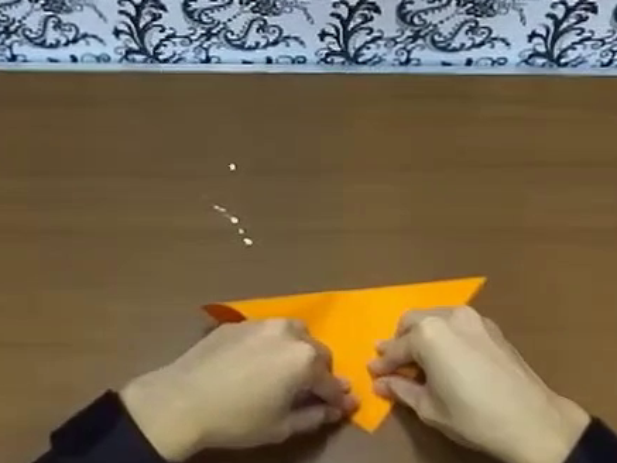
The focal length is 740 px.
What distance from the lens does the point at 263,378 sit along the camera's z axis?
0.493 metres

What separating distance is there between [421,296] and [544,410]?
0.189 m

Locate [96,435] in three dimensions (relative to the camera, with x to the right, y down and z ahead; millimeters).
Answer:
(-134, 129, 455)

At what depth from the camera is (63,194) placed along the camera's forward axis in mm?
725

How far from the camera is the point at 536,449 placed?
48.1cm

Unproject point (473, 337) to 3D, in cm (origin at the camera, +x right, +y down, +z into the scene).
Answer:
(11.5, 7.5, 52.8)

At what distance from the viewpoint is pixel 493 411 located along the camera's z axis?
50.0cm

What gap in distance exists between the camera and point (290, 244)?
703mm

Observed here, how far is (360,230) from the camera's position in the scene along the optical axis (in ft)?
2.352

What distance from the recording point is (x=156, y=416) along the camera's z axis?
0.463m

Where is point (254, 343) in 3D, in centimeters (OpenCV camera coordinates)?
(-3.8, 7.8, 51.0)

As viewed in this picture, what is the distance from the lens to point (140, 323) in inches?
25.60

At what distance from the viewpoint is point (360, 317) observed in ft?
2.115
